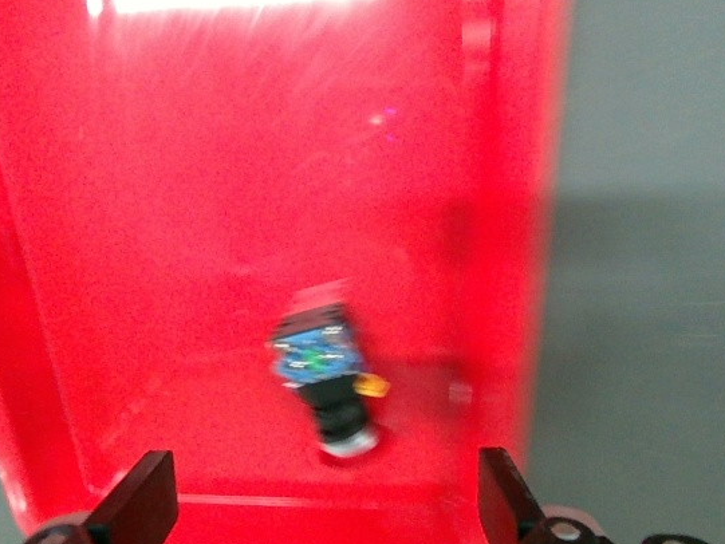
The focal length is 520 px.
Does the surface at (x=295, y=211) lie beyond 0.5 meters of the camera? Nope.
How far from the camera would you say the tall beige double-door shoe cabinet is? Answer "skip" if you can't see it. skip
closer to camera: the surface at (x=341, y=481) or the button? Answer "skip" if you can't see it. The button.
How far off is the surface at (x=527, y=257) from whoever took this picture? 0.22 meters.
